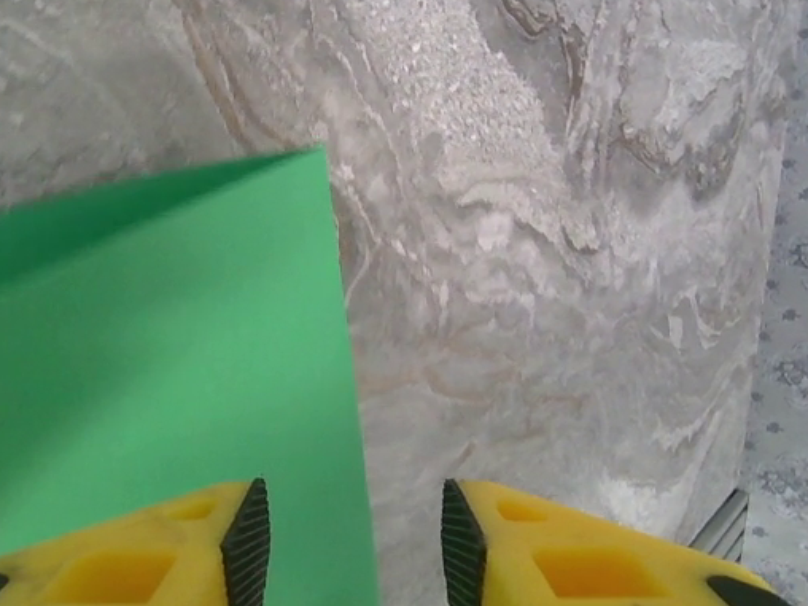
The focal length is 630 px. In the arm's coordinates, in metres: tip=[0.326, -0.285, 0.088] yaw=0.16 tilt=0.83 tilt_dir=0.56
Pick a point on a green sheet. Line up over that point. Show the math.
Green sheet: pixel (72, 361)
Going straight down, the gripper lands at: (141, 402)
Offset right in the image ≈ -0.015 m
Offset up in the image ≈ 0.013 m
Image right, in the arm's axes = (cos(yaw), sin(yaw)) = (cos(0.16), sin(0.16)) = (0.987, 0.159)
Image up, in the arm's axes = (-sin(yaw), cos(yaw)) = (-0.159, 0.987)
Move = offset right · image right + offset up · image up = -0.015 · (0.987, 0.159) + 0.013 · (-0.159, 0.987) = (-0.017, 0.010) m
Target = tip + move = (0.326, -0.285) + (-0.017, 0.010) = (0.309, -0.275) m
Distance to move = √((-0.017)² + 0.010²) = 0.01972 m
Lined up before the move (within 0.02 m)? 0.01972 < 0.02, so yes
